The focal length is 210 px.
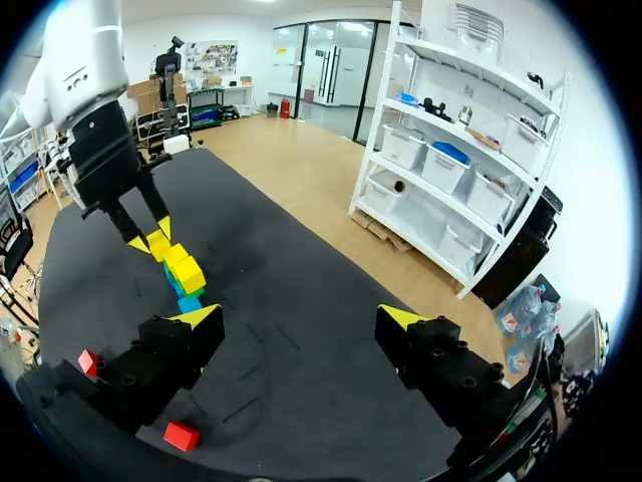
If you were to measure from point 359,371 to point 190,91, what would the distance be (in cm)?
392.6

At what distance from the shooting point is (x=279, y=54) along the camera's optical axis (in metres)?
3.072

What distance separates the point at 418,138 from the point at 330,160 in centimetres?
143.3

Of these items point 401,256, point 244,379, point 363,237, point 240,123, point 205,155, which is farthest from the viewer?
point 240,123

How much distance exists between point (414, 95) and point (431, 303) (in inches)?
60.64

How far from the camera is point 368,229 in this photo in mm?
1596

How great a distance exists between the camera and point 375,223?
157.8 centimetres

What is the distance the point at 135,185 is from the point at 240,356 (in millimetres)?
251

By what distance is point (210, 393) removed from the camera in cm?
19.0

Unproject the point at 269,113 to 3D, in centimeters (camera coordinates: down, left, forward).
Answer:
(-240.1, 76.0, 371.6)

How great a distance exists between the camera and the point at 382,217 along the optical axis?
58.07 inches

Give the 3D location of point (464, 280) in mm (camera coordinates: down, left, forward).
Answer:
(315, -1063, 1119)

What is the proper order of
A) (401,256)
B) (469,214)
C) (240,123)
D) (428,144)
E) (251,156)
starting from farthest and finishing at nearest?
1. (240,123)
2. (251,156)
3. (401,256)
4. (428,144)
5. (469,214)

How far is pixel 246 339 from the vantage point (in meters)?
0.257

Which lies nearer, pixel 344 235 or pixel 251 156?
pixel 344 235

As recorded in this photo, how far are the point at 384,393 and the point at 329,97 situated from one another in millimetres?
3881

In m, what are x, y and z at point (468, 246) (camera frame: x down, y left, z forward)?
(0.079, -1.016, 1.050)

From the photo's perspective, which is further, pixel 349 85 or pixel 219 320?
pixel 349 85

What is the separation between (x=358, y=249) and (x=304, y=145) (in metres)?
1.880

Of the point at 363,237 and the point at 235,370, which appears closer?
the point at 235,370

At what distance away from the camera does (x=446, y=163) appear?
3.194ft

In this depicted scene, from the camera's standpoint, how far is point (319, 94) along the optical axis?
3.216 m

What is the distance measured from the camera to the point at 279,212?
468mm
